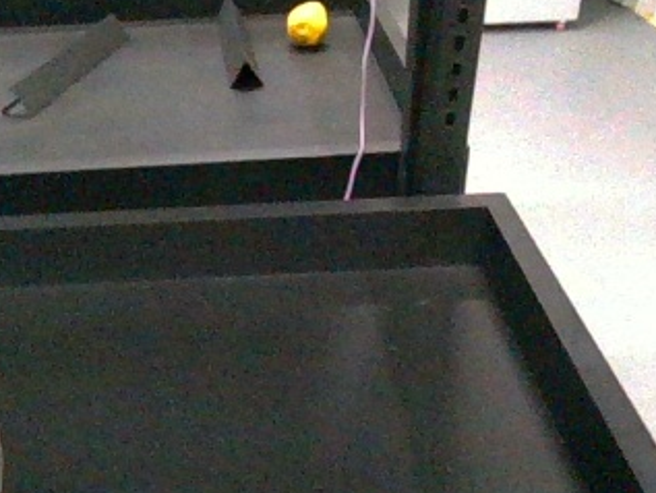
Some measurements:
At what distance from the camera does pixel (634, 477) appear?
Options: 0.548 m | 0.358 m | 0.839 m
0.548 m
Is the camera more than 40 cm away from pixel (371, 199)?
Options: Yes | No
Yes
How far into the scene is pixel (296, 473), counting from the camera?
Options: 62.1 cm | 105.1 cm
62.1 cm
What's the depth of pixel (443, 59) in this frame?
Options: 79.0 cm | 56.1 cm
79.0 cm
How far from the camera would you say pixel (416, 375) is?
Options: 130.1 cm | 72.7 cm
72.7 cm
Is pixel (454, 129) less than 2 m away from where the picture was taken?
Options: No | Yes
Yes
